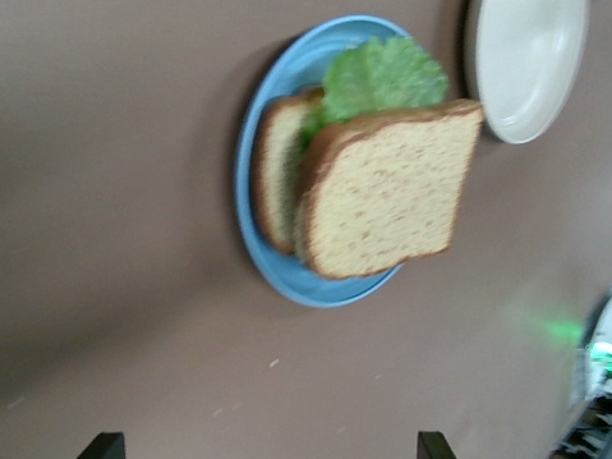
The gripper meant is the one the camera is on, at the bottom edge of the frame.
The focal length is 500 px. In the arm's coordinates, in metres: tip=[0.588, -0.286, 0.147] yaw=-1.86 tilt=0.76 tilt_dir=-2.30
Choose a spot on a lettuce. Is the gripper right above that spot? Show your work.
Lettuce: pixel (374, 76)
Spot straight below the gripper: (102, 290)
Gap right in the picture: about 0.175 m
Gap up in the picture: about 0.106 m
Picture right, in the arm's axes = (cos(yaw), sin(yaw)) = (cos(-1.86), sin(-1.86)) = (-0.285, -0.958)
Picture up, in the arm's axes = (-sin(yaw), cos(yaw)) = (0.958, -0.285)
Move = gap right * picture right + gap up * picture up = 0.175 * (-0.285, -0.958) + 0.106 * (0.958, -0.285) = (0.052, -0.198) m
New position = tip + move = (0.588, -0.286) + (0.052, -0.198) = (0.640, -0.484) m
Length of the move = sqrt(0.052^2 + (-0.198)^2) = 0.205 m
Lined up (within 0.02 m)? 0.205 >= 0.02, so no
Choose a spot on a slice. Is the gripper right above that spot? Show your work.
Slice: pixel (383, 173)
Spot straight below the gripper: (102, 290)
Gap right in the picture: about 0.163 m
Gap up in the picture: about 0.049 m
Picture right, in the arm's axes = (cos(yaw), sin(yaw)) = (cos(-1.86), sin(-1.86)) = (-0.285, -0.958)
Picture up, in the arm's axes = (-sin(yaw), cos(yaw)) = (0.958, -0.285)
Move = gap right * picture right + gap up * picture up = 0.163 * (-0.285, -0.958) + 0.049 * (0.958, -0.285) = (0.000, -0.170) m
New position = tip + move = (0.588, -0.286) + (0.000, -0.170) = (0.588, -0.456) m
Length of the move = sqrt(0.000^2 + (-0.170)^2) = 0.170 m
Lined up (within 0.02 m)? 0.170 >= 0.02, so no
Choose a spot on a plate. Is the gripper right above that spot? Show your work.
Plate: pixel (298, 69)
Spot straight below the gripper: (102, 290)
Gap right in the picture: about 0.138 m
Gap up in the picture: about 0.111 m
Picture right, in the arm's axes = (cos(yaw), sin(yaw)) = (cos(-1.86), sin(-1.86)) = (-0.285, -0.958)
Picture up, in the arm's axes = (-sin(yaw), cos(yaw)) = (0.958, -0.285)
Move = gap right * picture right + gap up * picture up = 0.138 * (-0.285, -0.958) + 0.111 * (0.958, -0.285) = (0.067, -0.164) m
New position = tip + move = (0.588, -0.286) + (0.067, -0.164) = (0.655, -0.450) m
Length of the move = sqrt(0.067^2 + (-0.164)^2) = 0.177 m
Lined up (within 0.02 m)? 0.177 >= 0.02, so no
